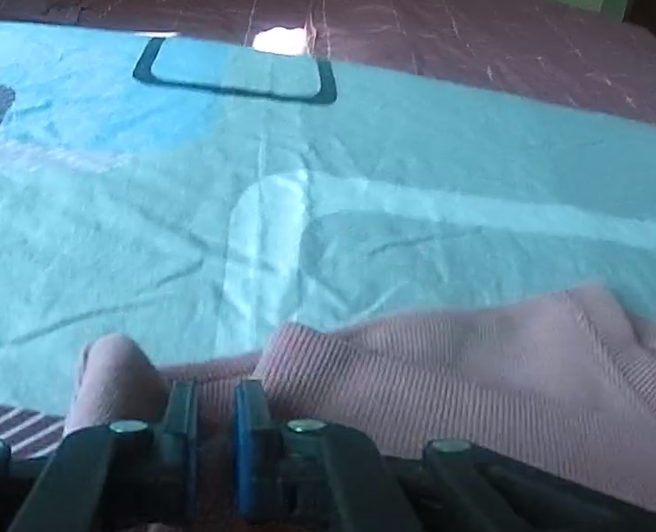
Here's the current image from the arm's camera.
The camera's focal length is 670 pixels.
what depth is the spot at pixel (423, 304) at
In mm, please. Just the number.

226

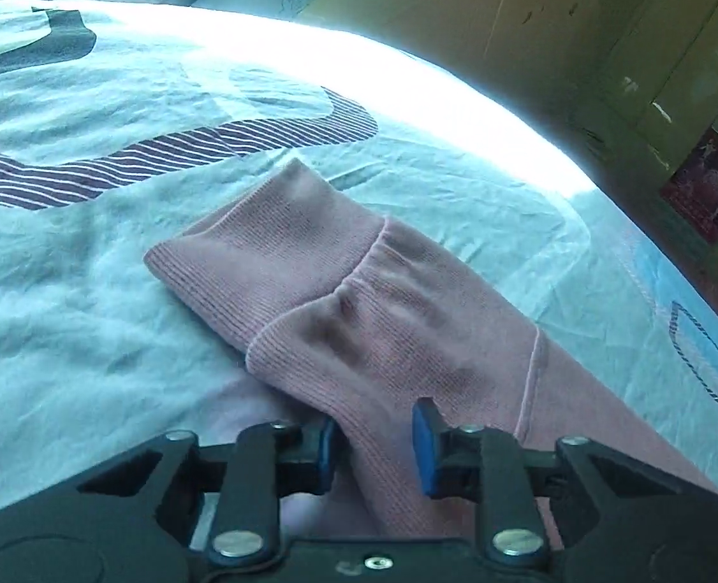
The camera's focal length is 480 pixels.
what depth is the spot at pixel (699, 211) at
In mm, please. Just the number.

1865

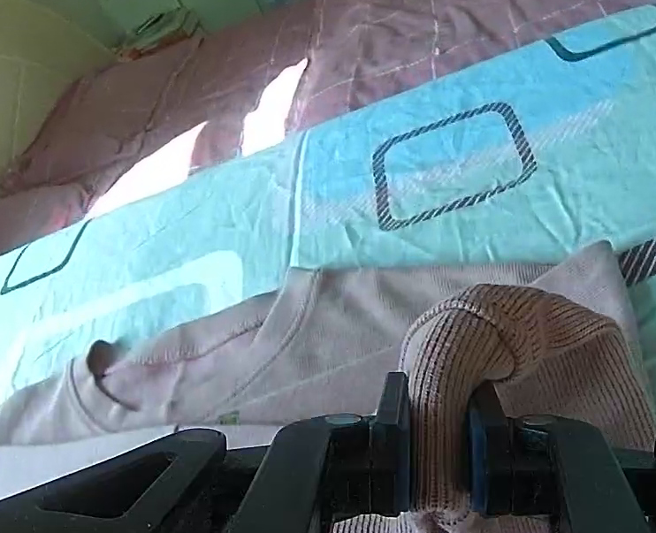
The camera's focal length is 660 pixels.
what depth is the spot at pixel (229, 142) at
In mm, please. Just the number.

1293

